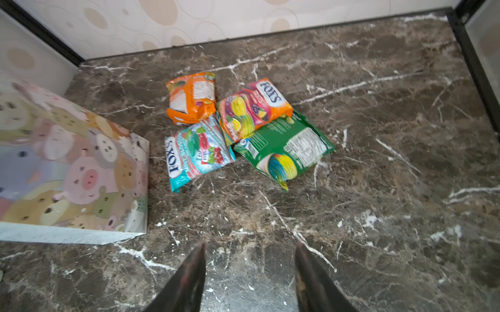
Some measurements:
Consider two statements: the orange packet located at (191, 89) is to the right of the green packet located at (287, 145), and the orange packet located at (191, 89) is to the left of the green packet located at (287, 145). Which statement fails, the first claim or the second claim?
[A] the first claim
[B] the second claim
[A]
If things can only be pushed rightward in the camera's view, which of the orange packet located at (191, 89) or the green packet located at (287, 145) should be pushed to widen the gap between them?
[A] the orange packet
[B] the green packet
[B]
